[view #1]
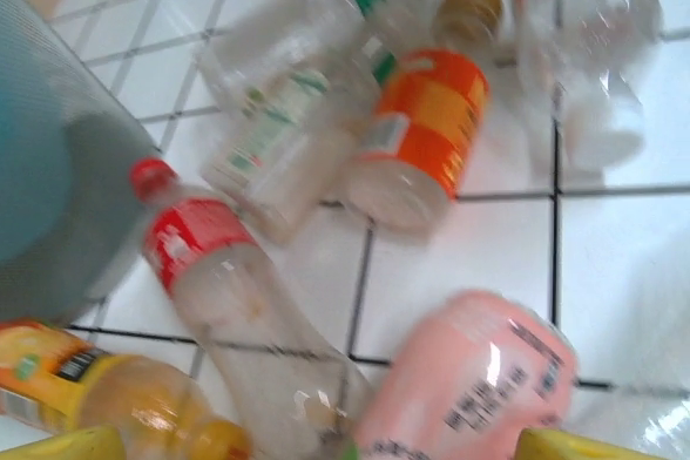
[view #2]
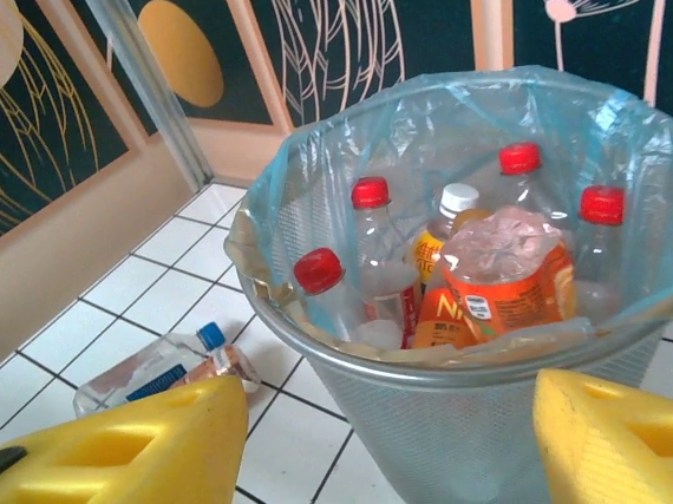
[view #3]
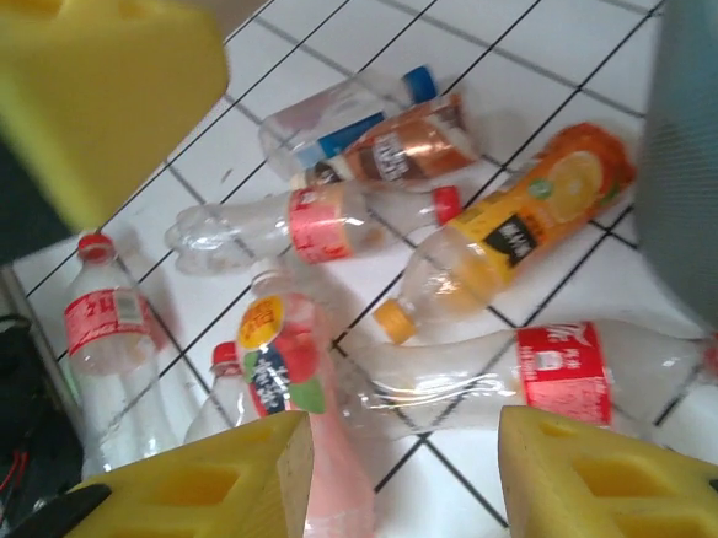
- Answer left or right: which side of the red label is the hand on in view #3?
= left
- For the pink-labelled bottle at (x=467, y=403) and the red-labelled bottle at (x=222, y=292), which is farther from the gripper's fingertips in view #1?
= red-labelled bottle
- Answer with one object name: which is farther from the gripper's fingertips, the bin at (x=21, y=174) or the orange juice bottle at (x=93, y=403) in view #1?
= bin
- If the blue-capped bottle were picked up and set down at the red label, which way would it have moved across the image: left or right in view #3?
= right
